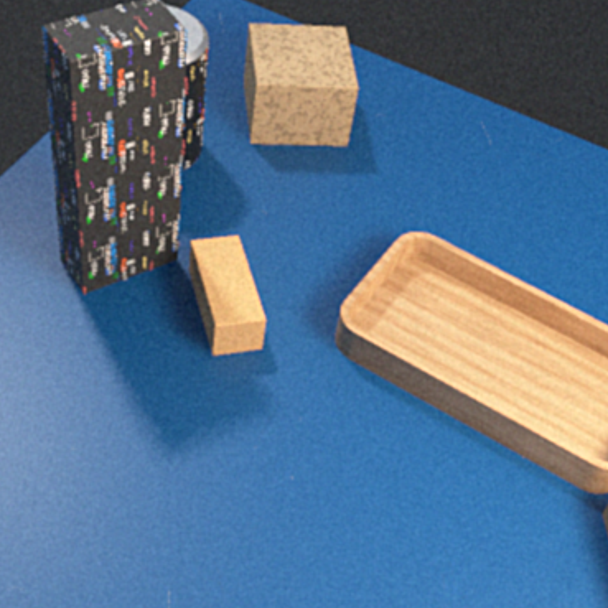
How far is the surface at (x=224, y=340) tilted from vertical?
0°
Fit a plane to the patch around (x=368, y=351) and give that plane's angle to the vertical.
1°
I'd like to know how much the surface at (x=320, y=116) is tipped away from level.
90°
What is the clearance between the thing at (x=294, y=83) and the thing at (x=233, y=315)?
14 centimetres
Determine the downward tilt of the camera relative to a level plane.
48°
